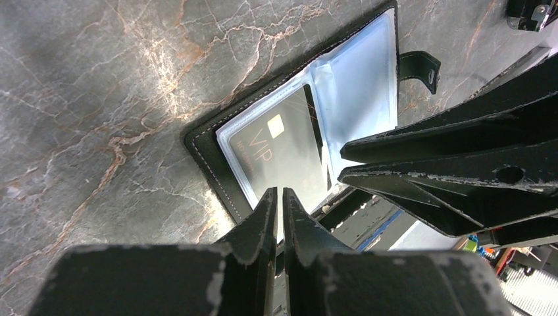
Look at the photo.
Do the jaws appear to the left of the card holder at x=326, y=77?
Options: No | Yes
Yes

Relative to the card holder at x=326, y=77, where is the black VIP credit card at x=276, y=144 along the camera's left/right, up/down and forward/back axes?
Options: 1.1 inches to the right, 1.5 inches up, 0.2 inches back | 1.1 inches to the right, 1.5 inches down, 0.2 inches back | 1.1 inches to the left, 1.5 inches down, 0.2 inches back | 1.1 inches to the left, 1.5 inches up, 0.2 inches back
1.1 inches to the left, 1.5 inches down, 0.2 inches back

